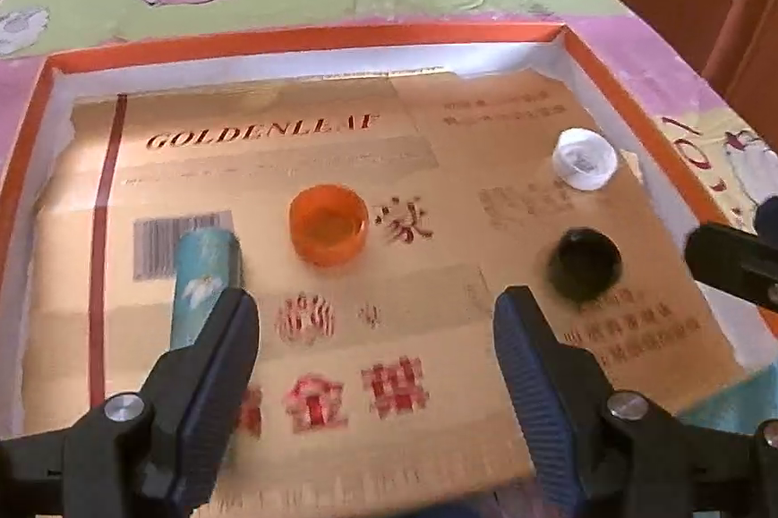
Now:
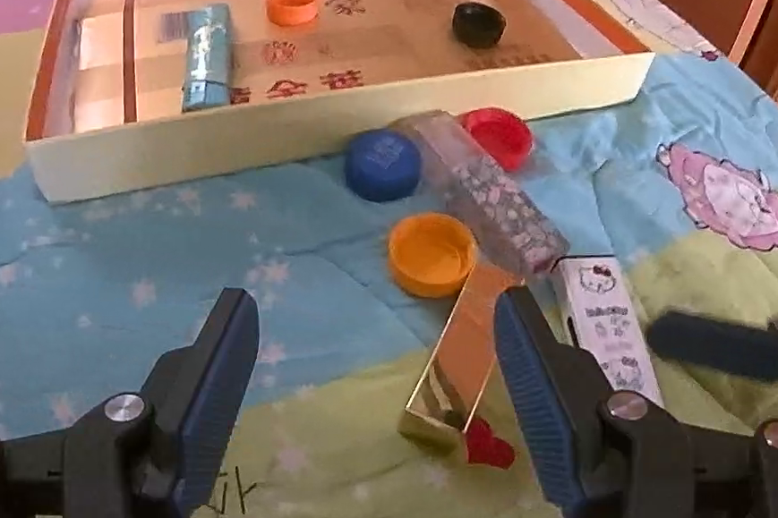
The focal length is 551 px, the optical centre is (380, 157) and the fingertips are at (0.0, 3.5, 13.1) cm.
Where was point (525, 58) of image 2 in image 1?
[640, 317]
